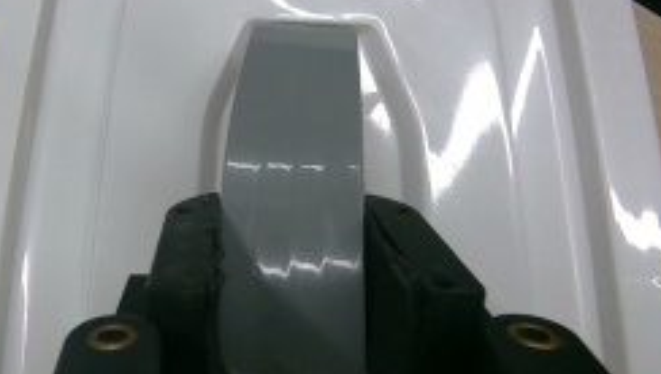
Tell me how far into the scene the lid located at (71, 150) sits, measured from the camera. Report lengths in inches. ~5.1 in
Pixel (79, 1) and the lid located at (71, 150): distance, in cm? ~4.2 cm
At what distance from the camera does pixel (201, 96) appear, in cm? ~14.1 cm
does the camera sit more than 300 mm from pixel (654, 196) no
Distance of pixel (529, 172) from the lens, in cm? ~14.8 cm
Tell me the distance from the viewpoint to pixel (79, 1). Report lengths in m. ~0.145 m
